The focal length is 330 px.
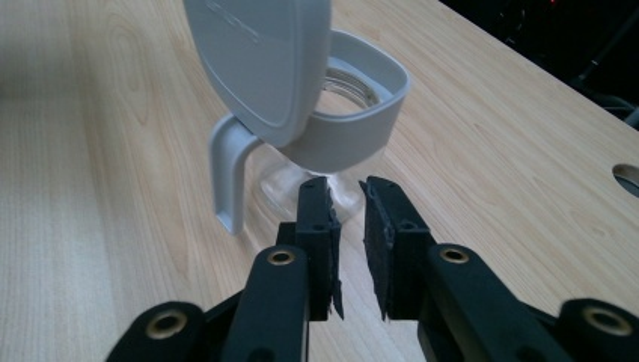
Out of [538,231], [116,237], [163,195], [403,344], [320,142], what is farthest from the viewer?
[538,231]

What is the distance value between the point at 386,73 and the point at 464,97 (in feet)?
0.72

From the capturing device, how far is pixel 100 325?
17.7 cm

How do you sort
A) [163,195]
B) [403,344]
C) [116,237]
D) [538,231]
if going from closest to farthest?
[403,344]
[116,237]
[163,195]
[538,231]

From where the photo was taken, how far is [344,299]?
7.98 inches

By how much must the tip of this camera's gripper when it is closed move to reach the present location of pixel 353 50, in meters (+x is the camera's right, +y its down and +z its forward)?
(0.012, -0.083, 0.081)

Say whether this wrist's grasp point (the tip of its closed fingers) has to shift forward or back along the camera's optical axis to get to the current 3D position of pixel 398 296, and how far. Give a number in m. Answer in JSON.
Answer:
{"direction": "back", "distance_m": 0.035}

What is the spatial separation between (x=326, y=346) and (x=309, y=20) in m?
0.16

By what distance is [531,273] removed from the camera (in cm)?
23.0

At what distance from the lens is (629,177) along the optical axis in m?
0.33

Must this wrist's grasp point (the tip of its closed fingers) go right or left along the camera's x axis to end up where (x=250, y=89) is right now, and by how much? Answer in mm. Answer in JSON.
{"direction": "left", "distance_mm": 37}

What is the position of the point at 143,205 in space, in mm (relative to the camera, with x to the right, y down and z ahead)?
(-121, 18, 226)

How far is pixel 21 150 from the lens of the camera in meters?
0.24

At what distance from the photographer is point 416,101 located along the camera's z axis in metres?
0.35

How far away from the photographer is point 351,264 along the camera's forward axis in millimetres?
219

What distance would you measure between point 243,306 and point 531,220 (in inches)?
10.79

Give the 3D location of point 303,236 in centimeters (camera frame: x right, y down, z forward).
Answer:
(-0.4, 1.3, 7.5)

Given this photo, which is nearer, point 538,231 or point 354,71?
point 354,71

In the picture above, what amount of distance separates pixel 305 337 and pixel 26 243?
230 millimetres

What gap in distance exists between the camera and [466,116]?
1.118ft

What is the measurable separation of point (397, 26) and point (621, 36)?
1.65 metres

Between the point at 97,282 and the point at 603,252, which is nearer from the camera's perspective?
the point at 97,282

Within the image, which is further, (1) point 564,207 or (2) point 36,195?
(1) point 564,207

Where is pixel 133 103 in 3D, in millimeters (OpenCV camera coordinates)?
(-165, -69, 290)

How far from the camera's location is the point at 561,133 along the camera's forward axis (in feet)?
1.12

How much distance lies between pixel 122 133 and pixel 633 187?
0.47 meters

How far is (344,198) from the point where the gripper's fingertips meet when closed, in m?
0.14
